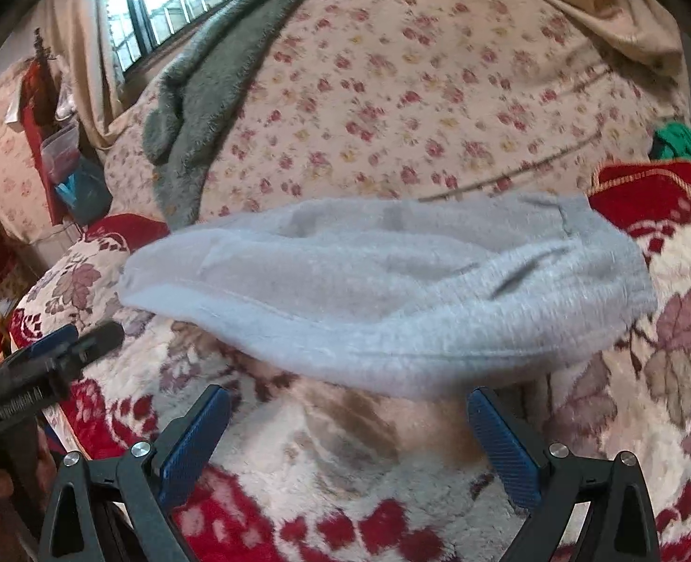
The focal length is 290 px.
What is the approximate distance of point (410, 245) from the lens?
27.0 cm

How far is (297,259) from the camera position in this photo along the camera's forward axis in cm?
27.4

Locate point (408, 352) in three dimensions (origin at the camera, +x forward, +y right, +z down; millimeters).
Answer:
(166, 38, 43)

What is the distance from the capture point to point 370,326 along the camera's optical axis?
20.4cm

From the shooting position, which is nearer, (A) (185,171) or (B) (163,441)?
(B) (163,441)

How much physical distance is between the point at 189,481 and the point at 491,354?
156 millimetres

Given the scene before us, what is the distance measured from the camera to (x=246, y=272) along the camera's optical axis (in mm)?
305

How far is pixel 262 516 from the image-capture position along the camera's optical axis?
14.2cm

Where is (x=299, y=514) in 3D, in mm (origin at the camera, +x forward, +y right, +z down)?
(141, -31, 151)

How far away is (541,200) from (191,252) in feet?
1.590

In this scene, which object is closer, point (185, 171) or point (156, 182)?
point (185, 171)

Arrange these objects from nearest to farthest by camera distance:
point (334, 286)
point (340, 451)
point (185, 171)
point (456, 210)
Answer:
1. point (340, 451)
2. point (334, 286)
3. point (456, 210)
4. point (185, 171)

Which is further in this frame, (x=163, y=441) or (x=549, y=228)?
(x=549, y=228)

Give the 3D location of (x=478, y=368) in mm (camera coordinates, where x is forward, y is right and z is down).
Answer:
(145, 75, 48)

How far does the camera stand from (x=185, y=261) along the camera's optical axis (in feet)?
1.215

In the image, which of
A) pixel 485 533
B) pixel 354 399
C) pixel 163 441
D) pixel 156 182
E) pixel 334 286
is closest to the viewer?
pixel 163 441

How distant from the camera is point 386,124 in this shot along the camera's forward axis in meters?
0.420

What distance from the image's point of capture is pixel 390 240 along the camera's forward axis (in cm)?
28.4

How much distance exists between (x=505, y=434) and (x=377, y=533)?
12.0 cm

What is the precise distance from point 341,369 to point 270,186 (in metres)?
0.418

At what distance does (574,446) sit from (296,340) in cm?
23.0

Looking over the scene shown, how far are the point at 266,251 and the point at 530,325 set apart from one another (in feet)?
0.823

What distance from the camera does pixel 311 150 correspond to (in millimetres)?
467
